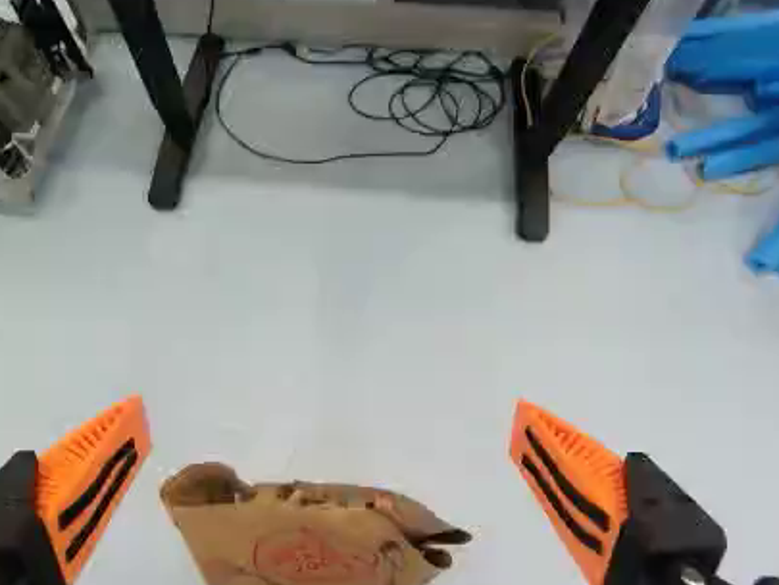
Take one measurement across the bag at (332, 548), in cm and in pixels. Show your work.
Actual size ≈ 32.9 cm
Edges: (174, 524), (448, 567)
Apparent size = √((448 - 174)² + (567 - 524)²) = 277 px
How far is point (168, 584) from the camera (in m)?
0.799
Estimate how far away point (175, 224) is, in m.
1.078
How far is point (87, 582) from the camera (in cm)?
80.0
